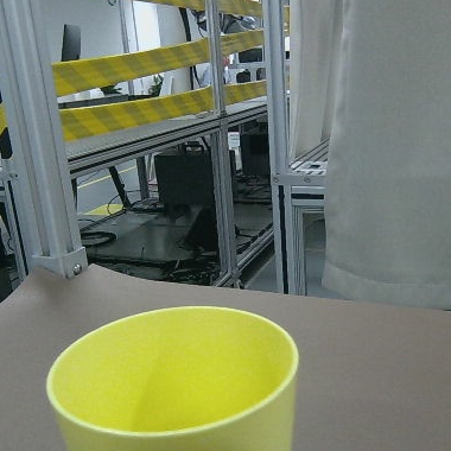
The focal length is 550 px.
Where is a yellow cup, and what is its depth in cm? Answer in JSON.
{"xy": [172, 400], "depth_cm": 20.6}
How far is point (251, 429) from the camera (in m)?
0.147
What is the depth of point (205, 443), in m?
0.142
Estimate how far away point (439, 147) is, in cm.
88.3
